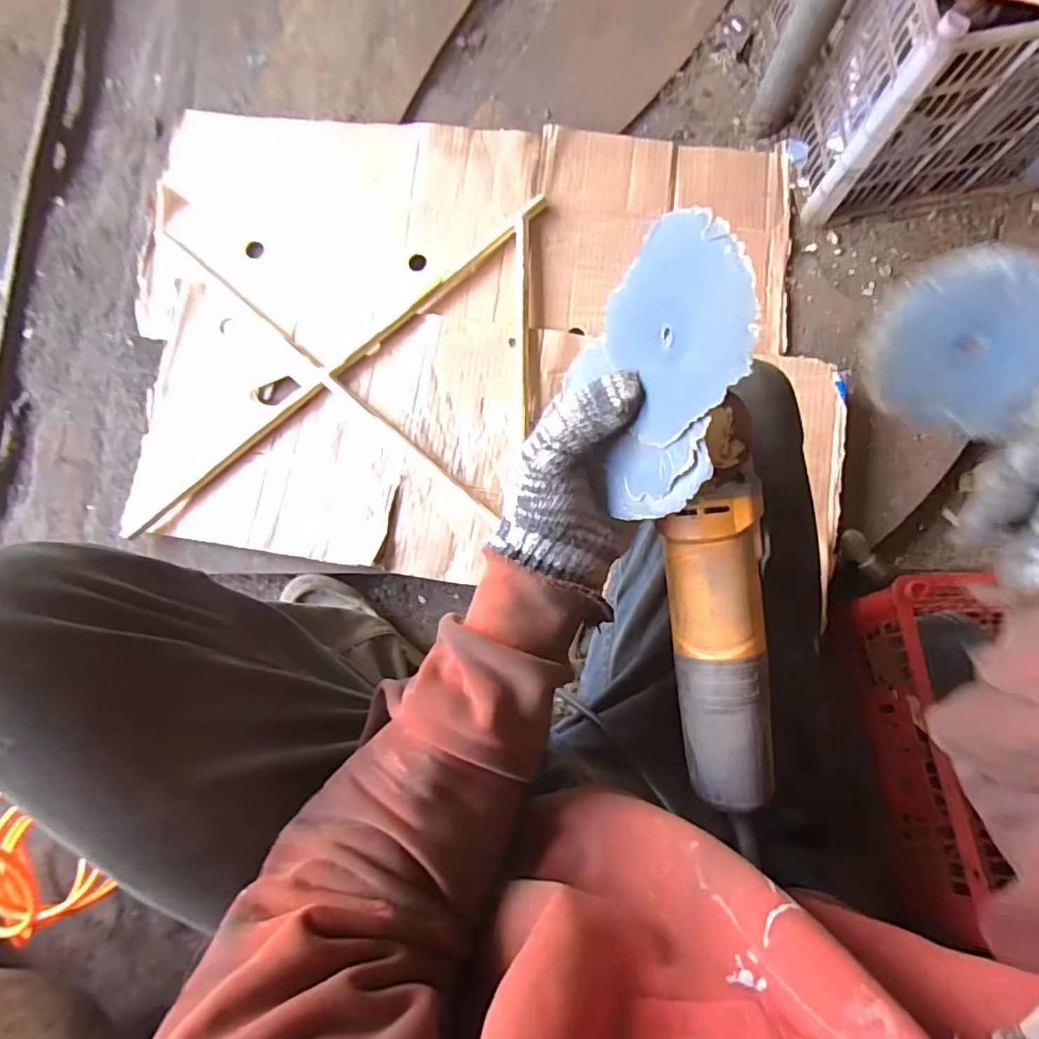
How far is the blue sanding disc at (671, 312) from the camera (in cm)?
25.6
